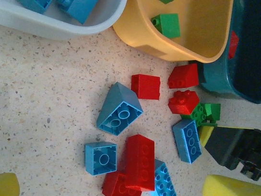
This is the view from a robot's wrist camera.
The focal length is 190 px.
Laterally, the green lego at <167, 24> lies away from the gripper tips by 8 cm right.
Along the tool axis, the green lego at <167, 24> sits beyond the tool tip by 21 cm.
